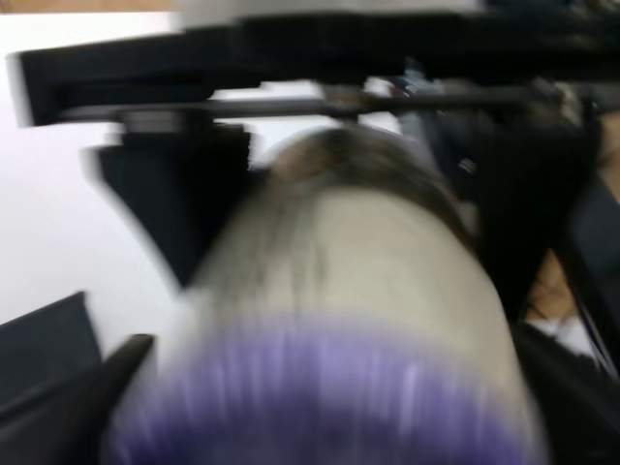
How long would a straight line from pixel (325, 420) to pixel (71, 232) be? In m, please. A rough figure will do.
~0.48 metres
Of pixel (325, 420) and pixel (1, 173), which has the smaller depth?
It's pixel (325, 420).
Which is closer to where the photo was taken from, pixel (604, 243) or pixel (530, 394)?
Pretty sure it's pixel (530, 394).
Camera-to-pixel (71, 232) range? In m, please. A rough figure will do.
0.50 metres from the camera.
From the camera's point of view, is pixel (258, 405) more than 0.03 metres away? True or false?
True
